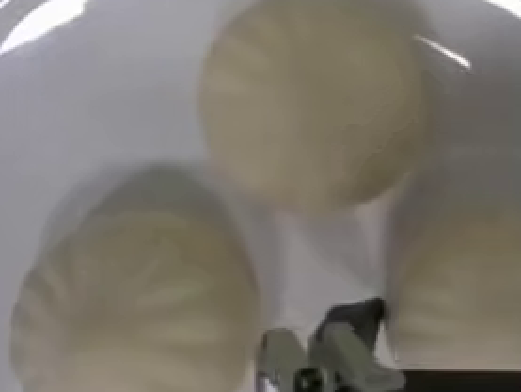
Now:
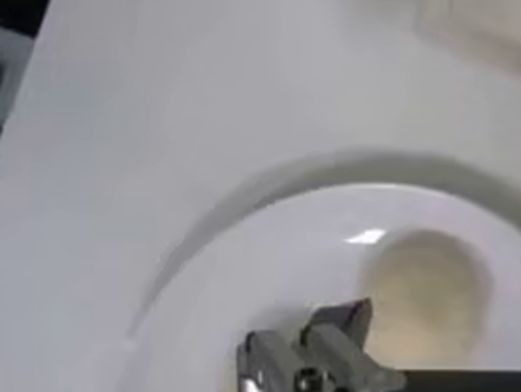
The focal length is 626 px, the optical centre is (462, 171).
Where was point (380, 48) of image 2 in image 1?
out of view
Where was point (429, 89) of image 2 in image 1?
out of view
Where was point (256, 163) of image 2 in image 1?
out of view
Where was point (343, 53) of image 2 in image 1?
out of view
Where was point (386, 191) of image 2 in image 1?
out of view
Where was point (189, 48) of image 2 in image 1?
out of view
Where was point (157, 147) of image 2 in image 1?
out of view
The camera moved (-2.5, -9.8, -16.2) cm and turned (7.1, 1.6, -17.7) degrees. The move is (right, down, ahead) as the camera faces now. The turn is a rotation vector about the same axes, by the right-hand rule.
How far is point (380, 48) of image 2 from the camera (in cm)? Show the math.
In image 1: out of view, so can't triangulate
Depth ~ 42.2 cm
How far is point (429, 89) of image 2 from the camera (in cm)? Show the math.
In image 1: out of view, so can't triangulate
Depth ~ 42.4 cm
